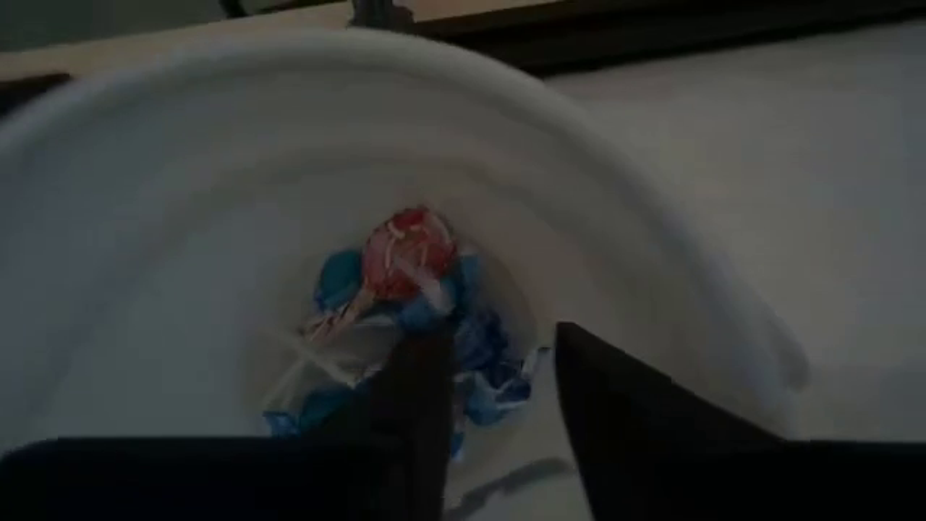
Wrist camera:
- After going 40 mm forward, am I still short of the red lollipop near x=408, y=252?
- Yes.
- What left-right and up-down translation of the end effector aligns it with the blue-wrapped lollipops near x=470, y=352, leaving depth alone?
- Left 9 mm, down 29 mm.
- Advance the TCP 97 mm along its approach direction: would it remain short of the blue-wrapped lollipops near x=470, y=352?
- No.
